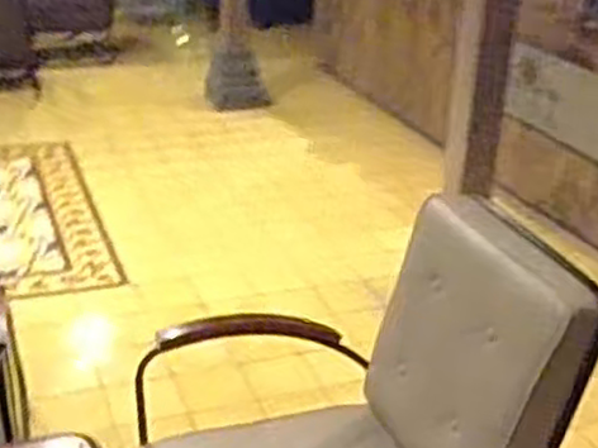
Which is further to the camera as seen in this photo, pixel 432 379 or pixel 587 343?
pixel 432 379

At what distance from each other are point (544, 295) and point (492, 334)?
13.4 centimetres

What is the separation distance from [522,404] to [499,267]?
0.25 m

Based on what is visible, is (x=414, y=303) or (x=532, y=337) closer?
(x=532, y=337)

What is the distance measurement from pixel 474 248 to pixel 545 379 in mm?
294

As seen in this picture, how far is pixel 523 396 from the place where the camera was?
145.3 centimetres

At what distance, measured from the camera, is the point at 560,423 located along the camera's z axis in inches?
57.87

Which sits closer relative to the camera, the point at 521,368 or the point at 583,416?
the point at 521,368

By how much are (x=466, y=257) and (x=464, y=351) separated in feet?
0.57

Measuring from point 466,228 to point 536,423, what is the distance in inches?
15.50

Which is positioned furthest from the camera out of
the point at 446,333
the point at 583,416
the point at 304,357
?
the point at 304,357

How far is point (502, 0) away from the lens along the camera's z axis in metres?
2.64

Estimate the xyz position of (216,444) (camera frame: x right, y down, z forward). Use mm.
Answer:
(-163, 434, 1712)

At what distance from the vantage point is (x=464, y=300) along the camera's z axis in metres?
1.64

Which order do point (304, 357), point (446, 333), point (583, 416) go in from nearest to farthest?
point (446, 333)
point (583, 416)
point (304, 357)

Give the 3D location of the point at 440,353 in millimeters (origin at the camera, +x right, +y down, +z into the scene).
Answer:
(275, 252, 1692)

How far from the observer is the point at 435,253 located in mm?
1718

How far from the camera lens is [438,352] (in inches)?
66.79

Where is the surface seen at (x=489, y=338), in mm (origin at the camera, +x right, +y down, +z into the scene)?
(342, 205, 1559)

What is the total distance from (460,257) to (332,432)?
43.3 centimetres

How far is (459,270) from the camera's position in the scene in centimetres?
166.6

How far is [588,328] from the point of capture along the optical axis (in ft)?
4.67

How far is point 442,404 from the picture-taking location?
64.95 inches
